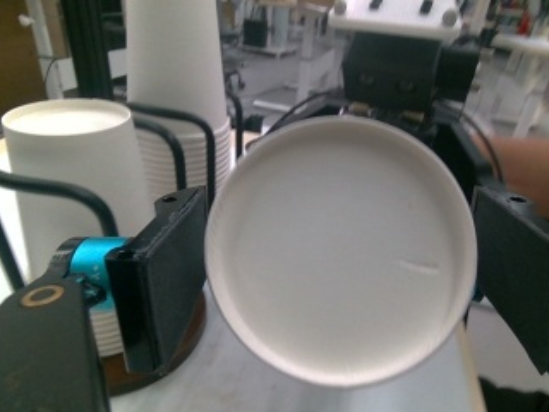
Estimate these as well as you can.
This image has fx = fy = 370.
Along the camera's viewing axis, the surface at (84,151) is 17.2 cm out.
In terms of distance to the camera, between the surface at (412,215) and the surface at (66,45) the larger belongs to the surface at (66,45).
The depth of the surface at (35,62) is 229.6 cm.
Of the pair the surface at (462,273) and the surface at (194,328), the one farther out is the surface at (194,328).
